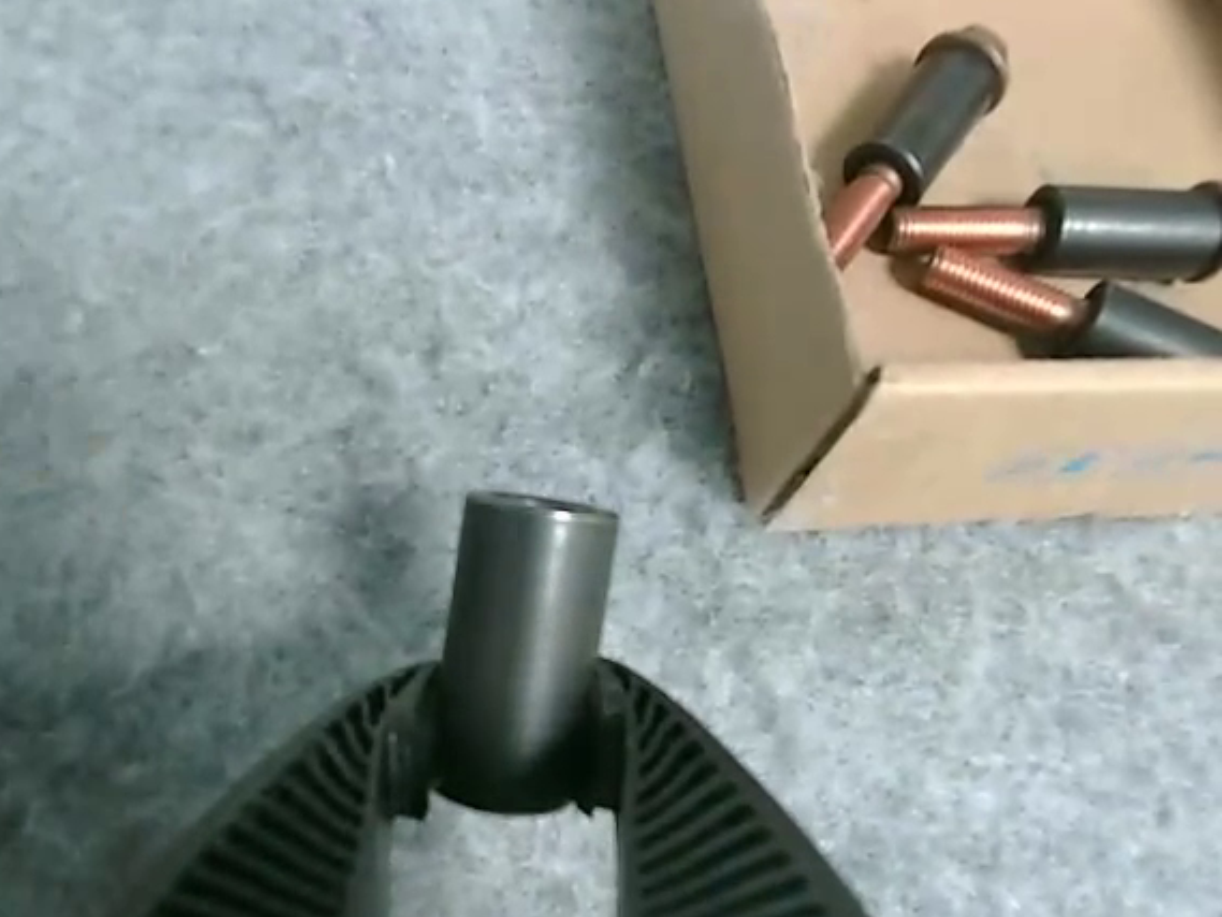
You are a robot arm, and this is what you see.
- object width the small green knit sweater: Not in frame
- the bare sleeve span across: 0.7 inches
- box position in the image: (x=772, y=271)
